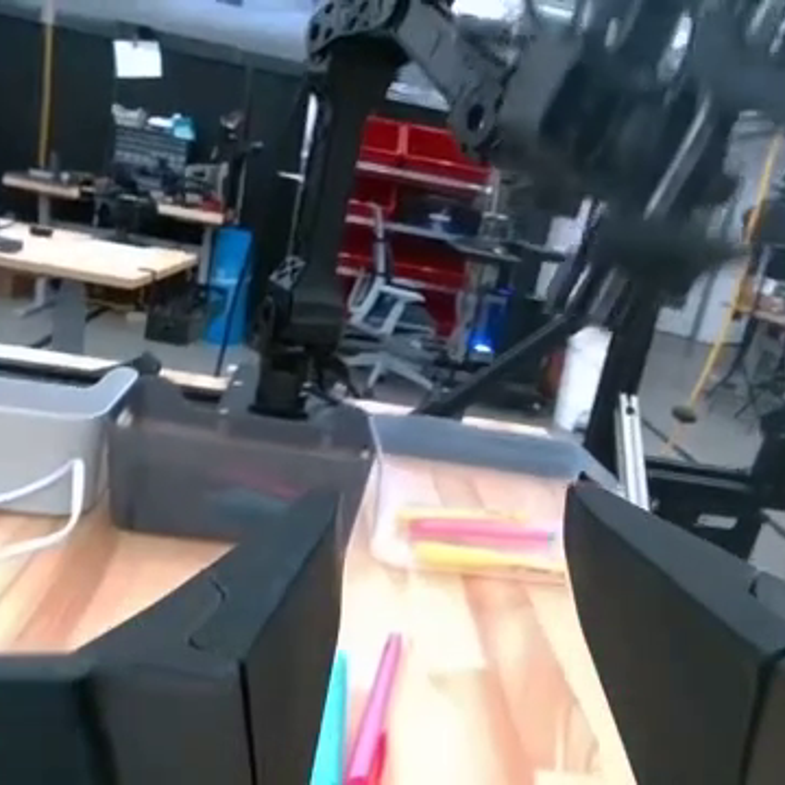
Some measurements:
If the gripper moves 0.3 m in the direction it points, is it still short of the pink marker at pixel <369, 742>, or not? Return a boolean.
false
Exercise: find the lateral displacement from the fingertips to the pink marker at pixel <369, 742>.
0.024 m to the left
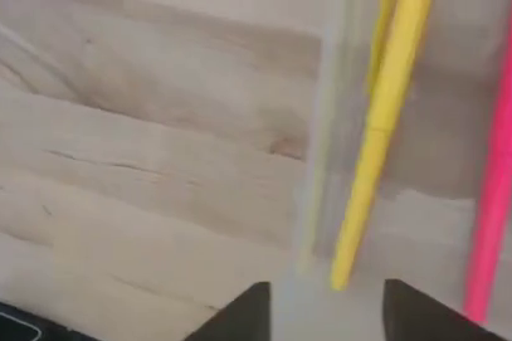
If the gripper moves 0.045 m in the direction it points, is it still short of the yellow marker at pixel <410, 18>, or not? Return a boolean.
true
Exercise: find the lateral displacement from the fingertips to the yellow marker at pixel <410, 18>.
0.030 m to the right
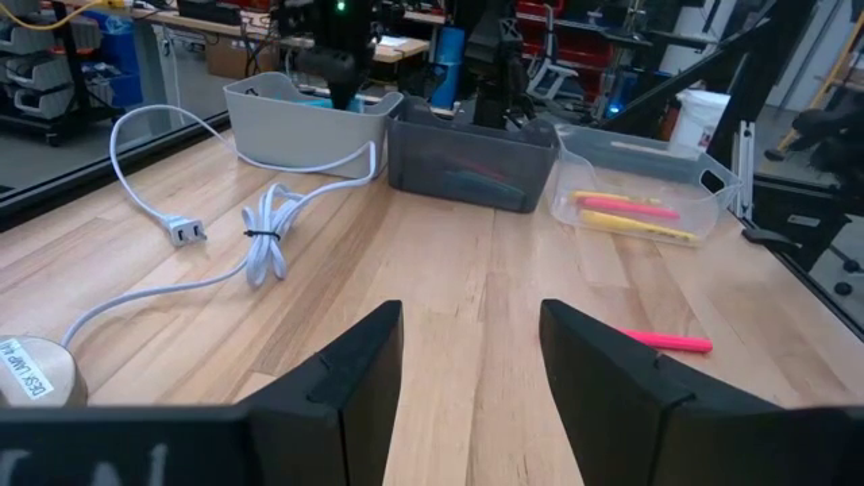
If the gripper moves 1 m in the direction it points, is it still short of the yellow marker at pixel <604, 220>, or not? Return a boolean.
false
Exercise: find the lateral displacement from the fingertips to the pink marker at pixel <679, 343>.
0.177 m to the right
